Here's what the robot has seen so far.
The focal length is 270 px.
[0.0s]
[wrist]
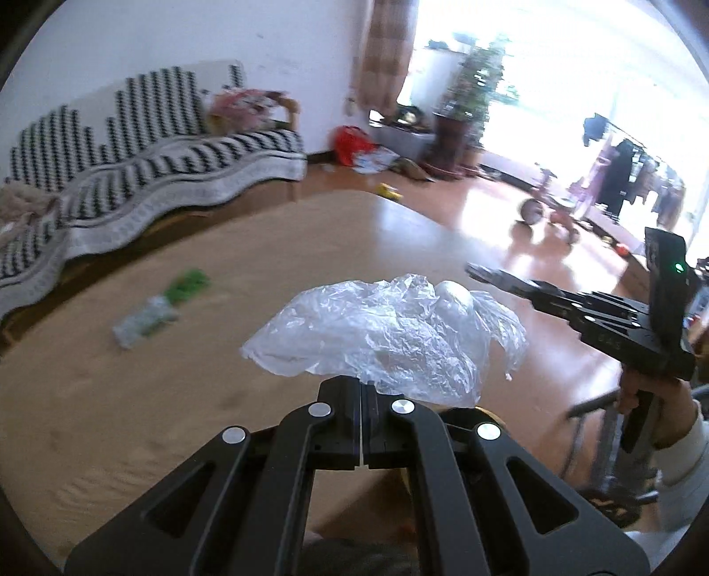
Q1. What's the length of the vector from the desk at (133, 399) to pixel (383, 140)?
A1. About 2.98 m.

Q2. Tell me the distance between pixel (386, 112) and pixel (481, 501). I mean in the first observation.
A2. ~2.81 m

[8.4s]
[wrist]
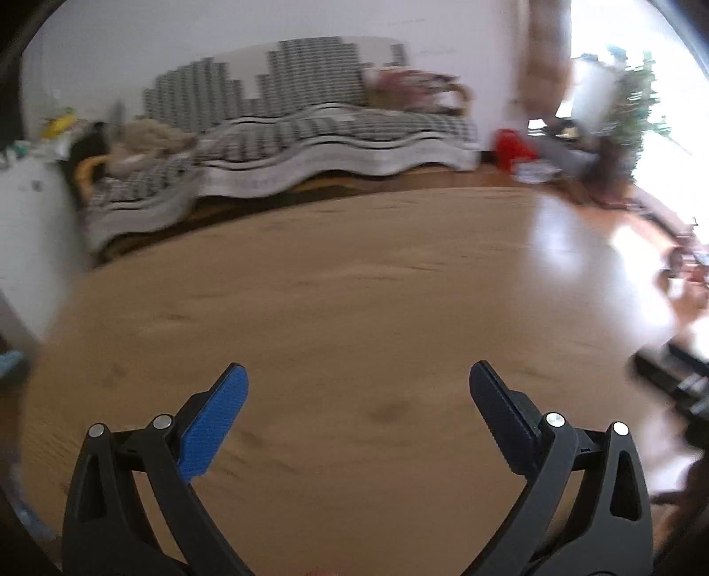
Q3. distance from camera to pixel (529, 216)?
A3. 0.42 m, roughly.

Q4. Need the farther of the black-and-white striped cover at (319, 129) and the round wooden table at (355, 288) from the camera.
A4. the black-and-white striped cover

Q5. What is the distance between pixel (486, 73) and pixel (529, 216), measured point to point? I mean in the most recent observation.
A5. Somewhere around 1.97 m.

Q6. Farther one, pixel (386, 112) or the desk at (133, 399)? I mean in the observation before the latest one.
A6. Pixel (386, 112) is farther.

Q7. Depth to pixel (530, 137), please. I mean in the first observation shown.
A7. The camera is 2.34 m from pixel (530, 137).

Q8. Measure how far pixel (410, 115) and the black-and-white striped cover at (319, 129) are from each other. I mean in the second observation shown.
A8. ~0.38 m

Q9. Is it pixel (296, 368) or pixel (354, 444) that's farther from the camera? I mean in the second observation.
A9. Pixel (296, 368) sits farther back.

